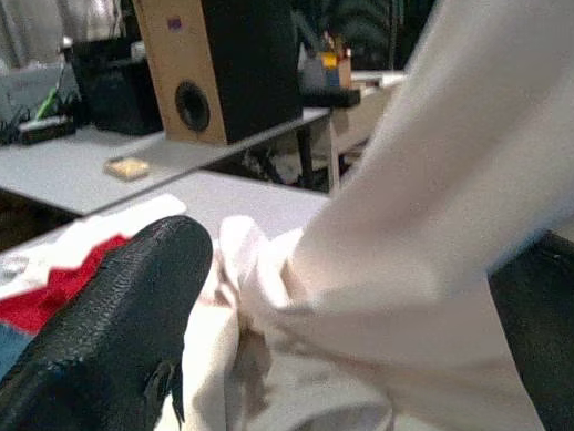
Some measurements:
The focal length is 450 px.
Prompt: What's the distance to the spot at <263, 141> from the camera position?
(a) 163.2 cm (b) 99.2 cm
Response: (b) 99.2 cm

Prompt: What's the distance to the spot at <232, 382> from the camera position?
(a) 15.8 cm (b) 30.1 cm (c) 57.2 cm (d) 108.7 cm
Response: (b) 30.1 cm

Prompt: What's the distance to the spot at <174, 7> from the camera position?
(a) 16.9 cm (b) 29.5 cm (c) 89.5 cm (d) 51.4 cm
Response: (c) 89.5 cm

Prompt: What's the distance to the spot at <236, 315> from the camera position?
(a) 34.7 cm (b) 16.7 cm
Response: (a) 34.7 cm

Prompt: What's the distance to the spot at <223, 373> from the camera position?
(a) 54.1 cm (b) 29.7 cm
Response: (b) 29.7 cm

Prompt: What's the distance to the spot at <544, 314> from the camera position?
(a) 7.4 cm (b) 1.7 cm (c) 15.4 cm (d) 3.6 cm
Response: (a) 7.4 cm

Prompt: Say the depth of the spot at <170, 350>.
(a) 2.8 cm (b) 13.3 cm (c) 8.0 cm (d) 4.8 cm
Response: (c) 8.0 cm

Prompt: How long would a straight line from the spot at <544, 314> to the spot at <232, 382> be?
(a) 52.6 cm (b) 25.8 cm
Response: (b) 25.8 cm

